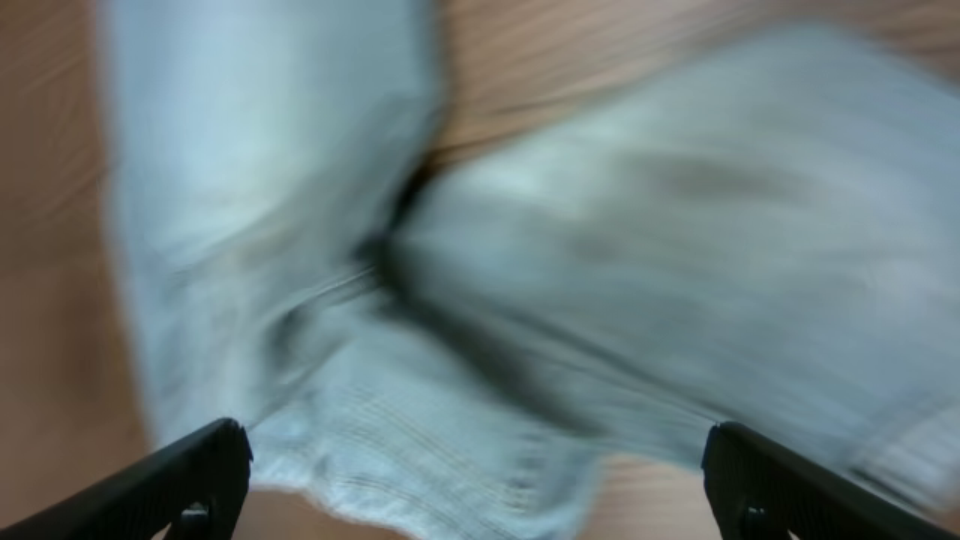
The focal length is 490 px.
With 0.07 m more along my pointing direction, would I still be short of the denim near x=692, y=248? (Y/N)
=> Y
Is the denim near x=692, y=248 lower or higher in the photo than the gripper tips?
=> In the photo, the denim near x=692, y=248 appears higher than the gripper tips.
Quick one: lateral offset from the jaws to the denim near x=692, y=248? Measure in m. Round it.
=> The arm's lateral step to align the jaws with the denim near x=692, y=248 is 0.10 m right.
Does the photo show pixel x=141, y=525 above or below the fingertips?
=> Pixel x=141, y=525 appears below the fingertips in the photo.
